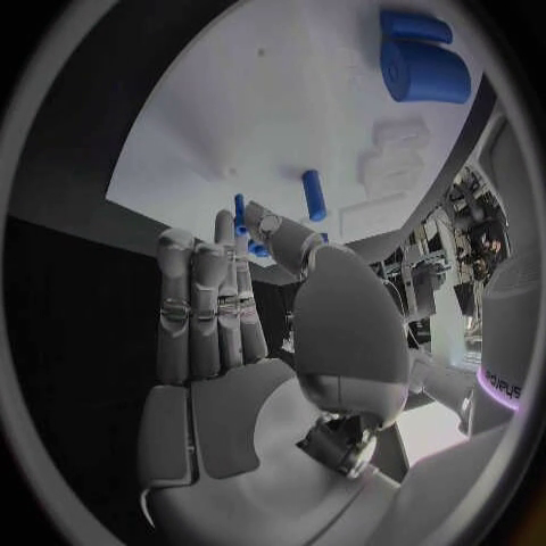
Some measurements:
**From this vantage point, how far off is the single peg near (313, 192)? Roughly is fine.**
0.13 m.

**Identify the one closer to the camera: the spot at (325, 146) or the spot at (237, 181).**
The spot at (325, 146).

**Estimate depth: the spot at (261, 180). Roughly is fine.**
0.15 m.

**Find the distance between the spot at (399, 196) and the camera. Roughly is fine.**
0.17 m.

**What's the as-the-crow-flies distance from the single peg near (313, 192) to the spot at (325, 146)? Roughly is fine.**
0.04 m.

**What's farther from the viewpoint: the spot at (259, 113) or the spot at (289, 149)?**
The spot at (289, 149).

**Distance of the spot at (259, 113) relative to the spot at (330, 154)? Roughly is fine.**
0.08 m.

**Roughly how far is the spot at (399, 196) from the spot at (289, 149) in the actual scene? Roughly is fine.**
0.19 m.

